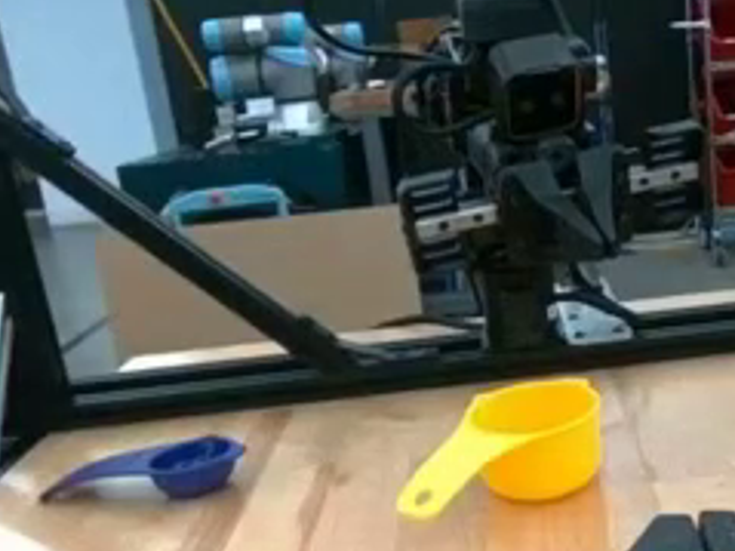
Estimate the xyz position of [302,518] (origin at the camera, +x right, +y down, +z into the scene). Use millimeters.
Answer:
(-34, 135, 565)

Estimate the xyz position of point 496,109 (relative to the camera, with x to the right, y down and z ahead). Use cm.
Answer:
(7.7, -9.5, 58.8)

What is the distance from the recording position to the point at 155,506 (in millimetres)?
621

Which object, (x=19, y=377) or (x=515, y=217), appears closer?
(x=515, y=217)

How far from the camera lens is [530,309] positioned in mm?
735

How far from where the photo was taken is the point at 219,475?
2.036ft

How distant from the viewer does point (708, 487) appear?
51.4 centimetres

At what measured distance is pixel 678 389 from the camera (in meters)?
0.668

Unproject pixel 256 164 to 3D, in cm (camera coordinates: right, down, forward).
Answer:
(-25.3, -26.7, 264.2)

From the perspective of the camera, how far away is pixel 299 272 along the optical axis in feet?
7.191

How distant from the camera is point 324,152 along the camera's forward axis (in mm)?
2648

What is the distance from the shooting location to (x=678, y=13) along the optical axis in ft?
13.404

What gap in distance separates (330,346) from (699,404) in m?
0.276

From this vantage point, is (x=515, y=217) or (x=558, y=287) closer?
(x=515, y=217)

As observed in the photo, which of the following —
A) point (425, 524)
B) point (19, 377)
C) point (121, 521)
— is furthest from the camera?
point (19, 377)

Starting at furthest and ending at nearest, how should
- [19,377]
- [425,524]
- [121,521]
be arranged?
[19,377]
[121,521]
[425,524]

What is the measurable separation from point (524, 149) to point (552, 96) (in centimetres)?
3.3

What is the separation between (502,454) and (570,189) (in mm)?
157

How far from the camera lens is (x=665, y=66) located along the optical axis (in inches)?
162.08

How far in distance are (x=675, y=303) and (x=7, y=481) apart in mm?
506

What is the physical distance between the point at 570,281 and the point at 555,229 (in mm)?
254

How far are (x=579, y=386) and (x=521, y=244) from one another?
8.7 centimetres
